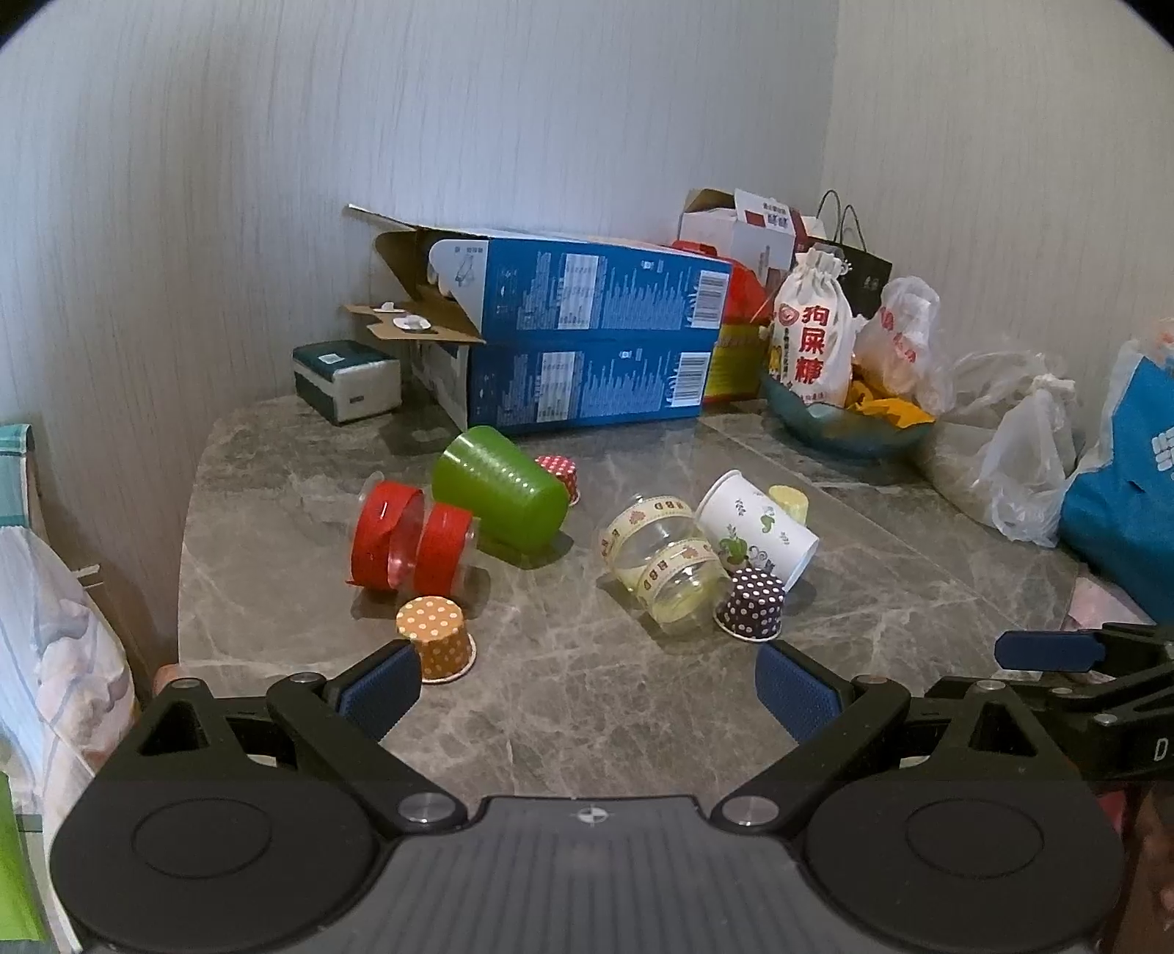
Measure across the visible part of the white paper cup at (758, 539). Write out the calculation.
Real span ≈ 8.4 cm
Opposite edges: (705, 495), (801, 575)
Apparent span = √((801 − 705)² + (575 − 495)²) = 125 px
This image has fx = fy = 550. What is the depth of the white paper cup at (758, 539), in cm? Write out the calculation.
Distance from the camera = focal length × real span ÷ apparent span = 550 × 8.4 ÷ 125 = 37.0 cm
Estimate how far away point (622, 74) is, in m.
0.614
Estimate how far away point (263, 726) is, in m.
0.079
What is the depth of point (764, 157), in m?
0.824
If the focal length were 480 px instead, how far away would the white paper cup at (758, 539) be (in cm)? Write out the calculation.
Distance from the camera = focal length × real span ÷ apparent span = 480 × 8.4 ÷ 125 = 32.3 cm
